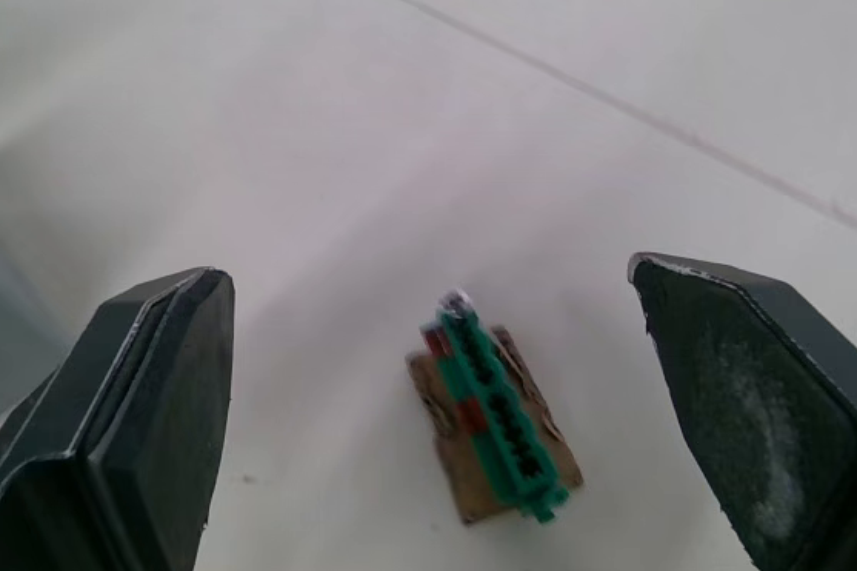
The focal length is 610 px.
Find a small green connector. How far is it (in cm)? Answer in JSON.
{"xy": [517, 465], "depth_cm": 12.5}
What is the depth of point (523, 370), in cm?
14.5
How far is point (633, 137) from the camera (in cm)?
19.1
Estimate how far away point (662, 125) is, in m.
0.193
